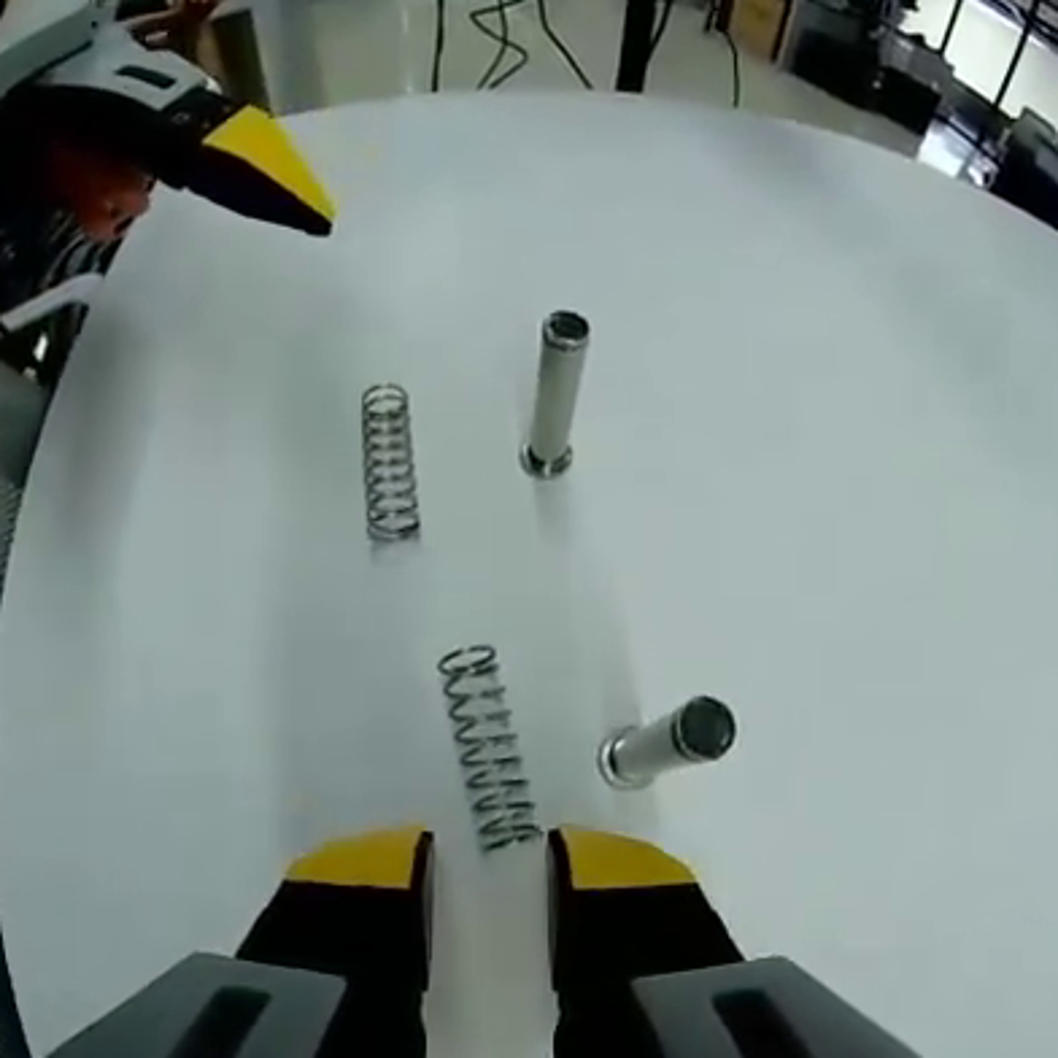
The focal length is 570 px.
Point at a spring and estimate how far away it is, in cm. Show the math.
Position in the image: (487, 743)
Edge pixels: (462, 647), (511, 844)
Apparent size = √((511 - 462)² + (844 - 647)²) = 203 px
Real size ≈ 5.4 cm
Distance from the camera = focal length × real size / apparent size = 570 × 5.4 / 203 = 15.2 cm
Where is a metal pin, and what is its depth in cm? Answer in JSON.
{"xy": [546, 452], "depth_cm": 17.1}
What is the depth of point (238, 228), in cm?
24.9
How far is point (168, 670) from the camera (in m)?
0.153
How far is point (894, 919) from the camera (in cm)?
11.5
